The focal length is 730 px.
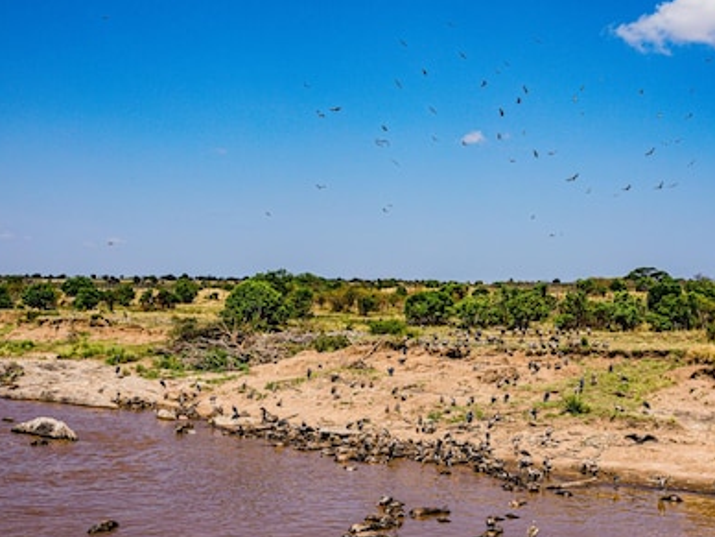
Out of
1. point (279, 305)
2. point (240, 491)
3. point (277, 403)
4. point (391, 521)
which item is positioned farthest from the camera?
point (279, 305)

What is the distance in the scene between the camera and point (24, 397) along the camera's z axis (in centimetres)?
3111

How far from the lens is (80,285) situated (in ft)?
210

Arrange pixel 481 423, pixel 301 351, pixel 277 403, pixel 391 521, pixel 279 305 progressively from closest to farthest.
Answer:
pixel 391 521 < pixel 481 423 < pixel 277 403 < pixel 301 351 < pixel 279 305

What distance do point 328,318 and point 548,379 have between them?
25.8 metres

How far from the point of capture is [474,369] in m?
27.8

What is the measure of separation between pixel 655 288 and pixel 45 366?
3604 cm

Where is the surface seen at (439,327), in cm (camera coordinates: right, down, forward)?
(475, 342, 4149)

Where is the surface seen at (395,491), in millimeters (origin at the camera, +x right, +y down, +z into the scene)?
(957, 5623, 18017)

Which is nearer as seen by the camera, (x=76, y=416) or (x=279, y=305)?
(x=76, y=416)

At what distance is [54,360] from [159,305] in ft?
86.1

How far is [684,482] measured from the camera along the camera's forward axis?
18.0 m

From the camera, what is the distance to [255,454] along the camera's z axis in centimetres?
2205

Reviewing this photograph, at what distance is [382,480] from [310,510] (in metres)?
2.92

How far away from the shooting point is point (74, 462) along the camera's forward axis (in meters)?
21.3

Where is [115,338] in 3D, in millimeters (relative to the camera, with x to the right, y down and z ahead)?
(-13637, 4040, 42521)

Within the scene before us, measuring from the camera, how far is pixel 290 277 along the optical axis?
3040 inches

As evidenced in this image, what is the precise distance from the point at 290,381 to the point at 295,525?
13.8 meters

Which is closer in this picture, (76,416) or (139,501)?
(139,501)

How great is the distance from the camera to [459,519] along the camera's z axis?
52.3ft

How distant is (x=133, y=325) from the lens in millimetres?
44430

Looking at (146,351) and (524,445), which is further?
(146,351)

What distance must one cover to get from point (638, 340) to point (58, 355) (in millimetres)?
29051
